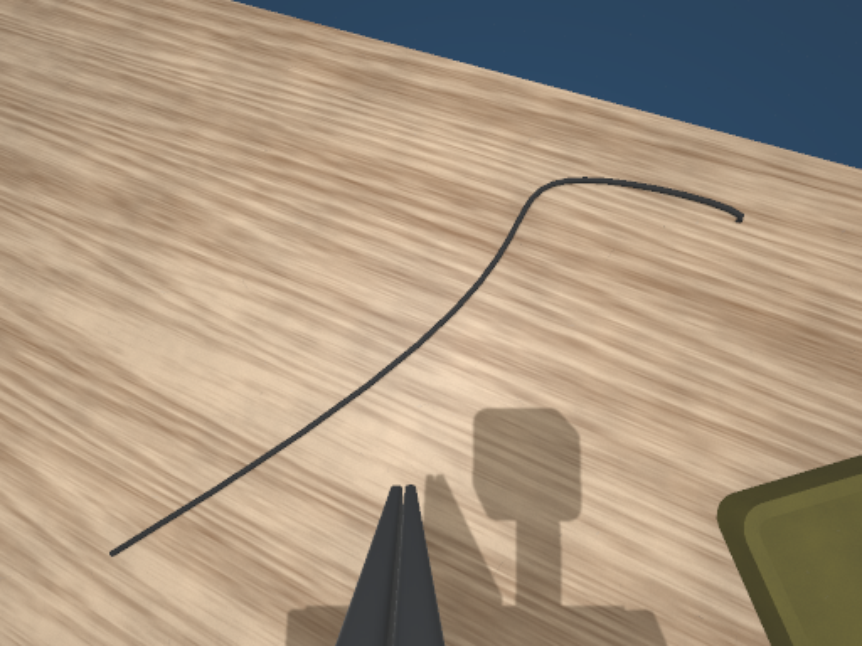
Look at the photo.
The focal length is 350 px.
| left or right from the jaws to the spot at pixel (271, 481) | left |
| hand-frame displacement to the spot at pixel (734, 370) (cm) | right: 18; up: 1; forward: 7 |
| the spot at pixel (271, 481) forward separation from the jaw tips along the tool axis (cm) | 6 |
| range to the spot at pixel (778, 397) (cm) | 19 |
